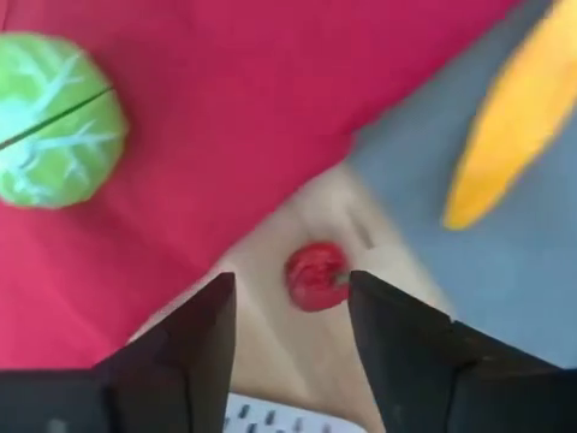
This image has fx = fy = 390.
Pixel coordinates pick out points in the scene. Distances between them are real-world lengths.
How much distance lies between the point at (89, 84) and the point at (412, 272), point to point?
112 mm
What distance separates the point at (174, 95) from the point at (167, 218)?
42 mm
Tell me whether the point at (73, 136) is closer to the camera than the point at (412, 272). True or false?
true
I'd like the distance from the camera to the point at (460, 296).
126 mm
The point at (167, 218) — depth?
133 mm
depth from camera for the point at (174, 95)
117 mm
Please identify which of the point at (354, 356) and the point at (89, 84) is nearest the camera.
the point at (89, 84)
